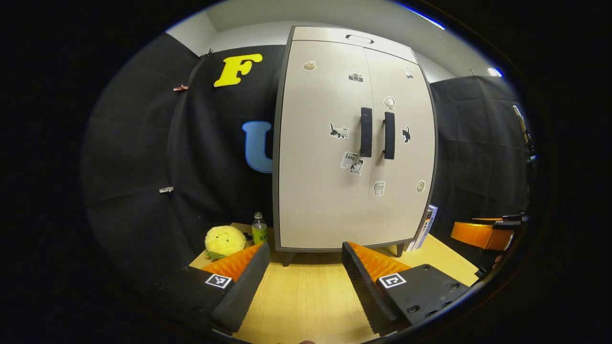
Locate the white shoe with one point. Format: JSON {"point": null}
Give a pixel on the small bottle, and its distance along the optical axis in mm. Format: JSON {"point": [259, 230], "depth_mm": 535}
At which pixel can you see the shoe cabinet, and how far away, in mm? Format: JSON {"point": [334, 157], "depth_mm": 359}
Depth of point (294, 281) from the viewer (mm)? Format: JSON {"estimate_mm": 382}
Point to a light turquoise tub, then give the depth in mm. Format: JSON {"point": null, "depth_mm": null}
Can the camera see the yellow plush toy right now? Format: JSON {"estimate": true}
